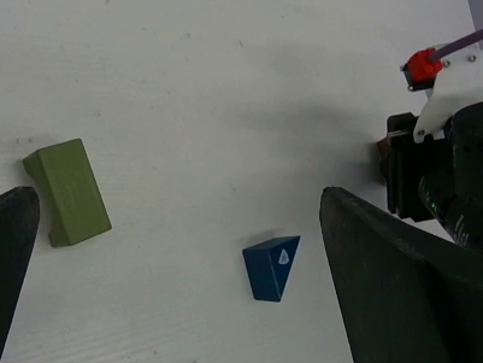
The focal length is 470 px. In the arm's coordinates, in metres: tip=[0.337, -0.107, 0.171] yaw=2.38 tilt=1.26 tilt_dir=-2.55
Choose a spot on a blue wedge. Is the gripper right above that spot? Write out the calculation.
Blue wedge: at (271, 267)
Going straight down, the gripper lands at: (24, 265)
Gap right in the picture ≈ 0.178 m
Gap up in the picture ≈ 0.006 m
Picture right, in the arm's axes = (cos(yaw), sin(yaw)) = (cos(2.38), sin(2.38)) = (-0.724, 0.690)
Picture up, in the arm's axes = (-sin(yaw), cos(yaw)) = (-0.690, -0.724)
Move = gap right × picture right + gap up × picture up = 0.178 × (-0.724, 0.690) + 0.006 × (-0.690, -0.724) = (-0.133, 0.118) m
Goal = tip + move = (0.337, -0.107) + (-0.133, 0.118) = (0.204, 0.011) m
Length of the move = √((-0.133)² + 0.118²) = 0.178 m
Lined up (within 0.02 m)? 0.178 ≥ 0.02, so no
